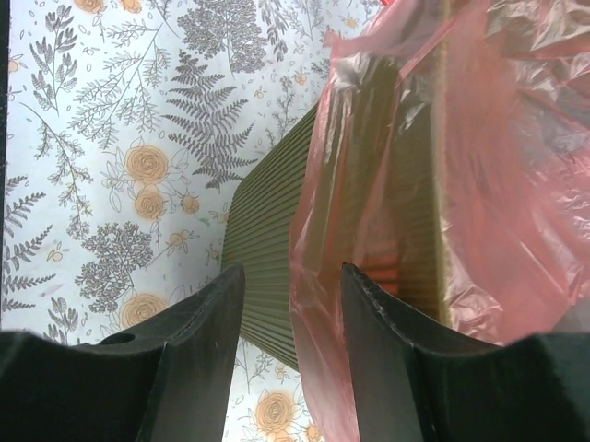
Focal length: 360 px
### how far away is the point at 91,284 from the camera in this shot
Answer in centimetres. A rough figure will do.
32 cm.

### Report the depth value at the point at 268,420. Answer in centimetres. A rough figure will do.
38 cm.

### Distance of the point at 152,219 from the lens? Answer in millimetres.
355 mm.

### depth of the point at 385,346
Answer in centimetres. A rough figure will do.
8 cm.

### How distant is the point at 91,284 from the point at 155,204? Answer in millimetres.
92 mm.

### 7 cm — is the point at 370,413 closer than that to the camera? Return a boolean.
False

